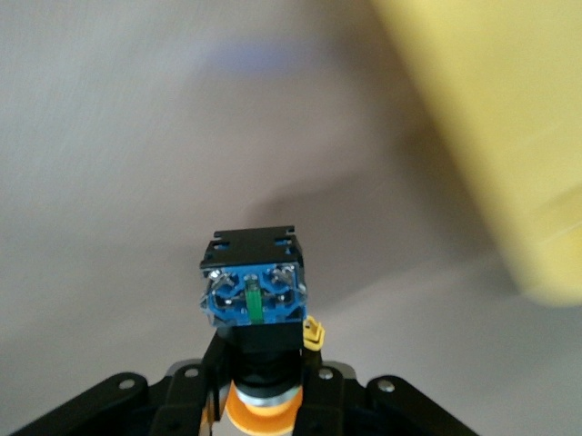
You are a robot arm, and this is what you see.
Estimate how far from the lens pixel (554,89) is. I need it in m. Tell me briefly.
The distance between the lens and pixel (554,89) is 0.167 m.
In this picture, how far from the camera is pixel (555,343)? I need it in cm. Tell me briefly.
Pixel (555,343) has a depth from the camera of 23.9 cm.
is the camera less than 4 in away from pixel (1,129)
no
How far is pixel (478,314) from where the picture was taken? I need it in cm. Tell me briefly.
The range from the camera to pixel (478,314) is 22.3 cm.
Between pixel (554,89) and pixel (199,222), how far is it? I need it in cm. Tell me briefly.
The actual distance between pixel (199,222) and pixel (554,89) is close to 18.7 cm.
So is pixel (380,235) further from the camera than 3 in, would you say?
yes
